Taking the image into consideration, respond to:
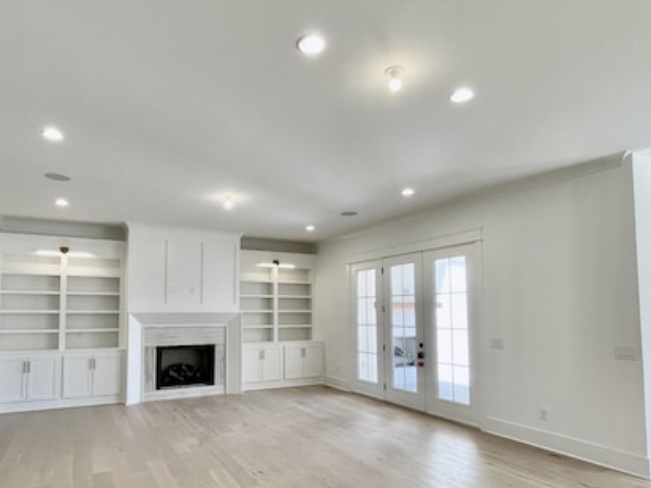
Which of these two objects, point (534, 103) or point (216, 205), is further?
point (216, 205)

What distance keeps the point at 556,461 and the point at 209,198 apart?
4.67m

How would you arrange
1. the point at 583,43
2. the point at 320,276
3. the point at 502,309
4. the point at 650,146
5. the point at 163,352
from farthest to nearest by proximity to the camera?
the point at 320,276 > the point at 163,352 > the point at 502,309 > the point at 650,146 > the point at 583,43

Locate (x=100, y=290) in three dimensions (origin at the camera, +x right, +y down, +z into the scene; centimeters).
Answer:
(-387, 81, 656)

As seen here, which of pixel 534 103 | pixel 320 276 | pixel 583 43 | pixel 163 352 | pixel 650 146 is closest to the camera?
pixel 583 43

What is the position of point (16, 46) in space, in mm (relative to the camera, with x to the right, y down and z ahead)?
(-1688, -1062, 2181)

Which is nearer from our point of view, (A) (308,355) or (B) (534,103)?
(B) (534,103)

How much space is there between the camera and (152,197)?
5001 mm

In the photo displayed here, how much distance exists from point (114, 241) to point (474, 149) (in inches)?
219

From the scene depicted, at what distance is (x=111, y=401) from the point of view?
595 centimetres

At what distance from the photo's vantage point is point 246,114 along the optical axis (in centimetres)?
304

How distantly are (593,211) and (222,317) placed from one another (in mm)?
5323

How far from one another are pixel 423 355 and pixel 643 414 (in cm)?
251

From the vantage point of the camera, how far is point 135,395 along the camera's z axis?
5931 mm

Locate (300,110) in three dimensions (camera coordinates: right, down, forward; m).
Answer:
(-0.20, -0.93, 3.01)

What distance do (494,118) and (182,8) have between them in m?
2.34

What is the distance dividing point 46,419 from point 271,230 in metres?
4.43

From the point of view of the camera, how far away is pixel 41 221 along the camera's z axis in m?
6.00

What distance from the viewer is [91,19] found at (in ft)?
6.67

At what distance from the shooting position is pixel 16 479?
3059 mm

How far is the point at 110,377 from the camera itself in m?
6.00

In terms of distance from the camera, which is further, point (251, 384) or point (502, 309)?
point (251, 384)

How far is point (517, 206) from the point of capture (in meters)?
4.92
